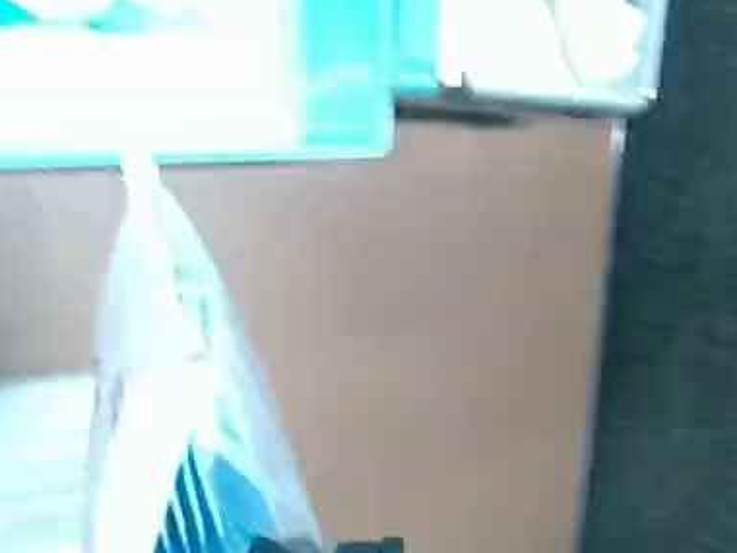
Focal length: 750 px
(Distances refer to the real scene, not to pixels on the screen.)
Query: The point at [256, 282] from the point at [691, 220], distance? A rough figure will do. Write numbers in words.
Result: fifty-one centimetres
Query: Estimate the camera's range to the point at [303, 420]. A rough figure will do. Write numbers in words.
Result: sixty-eight centimetres
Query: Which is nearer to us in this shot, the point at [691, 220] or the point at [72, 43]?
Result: the point at [72, 43]
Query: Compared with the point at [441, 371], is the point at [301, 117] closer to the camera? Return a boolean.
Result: true
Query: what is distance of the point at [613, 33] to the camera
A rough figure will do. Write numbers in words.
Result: sixty centimetres
